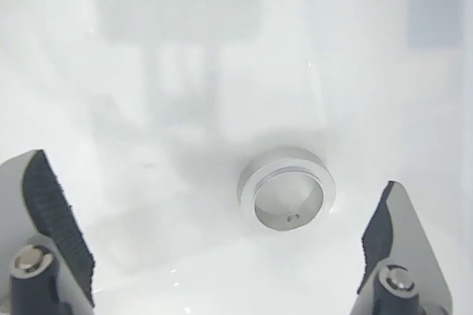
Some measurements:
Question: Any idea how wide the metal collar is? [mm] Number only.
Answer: 47

